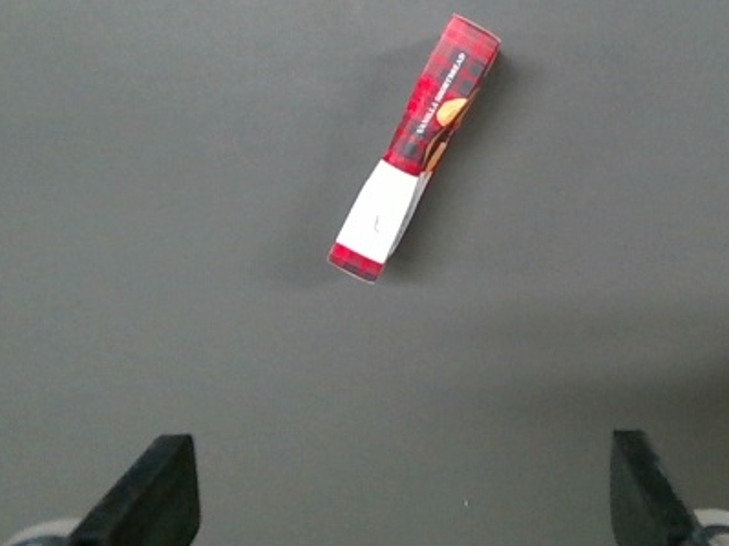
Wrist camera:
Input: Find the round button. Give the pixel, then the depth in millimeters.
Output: I can't spot any round button.
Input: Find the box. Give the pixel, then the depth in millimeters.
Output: (x=417, y=148), 526 millimeters
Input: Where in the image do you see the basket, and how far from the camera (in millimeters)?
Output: This photo doesn't show any basket.
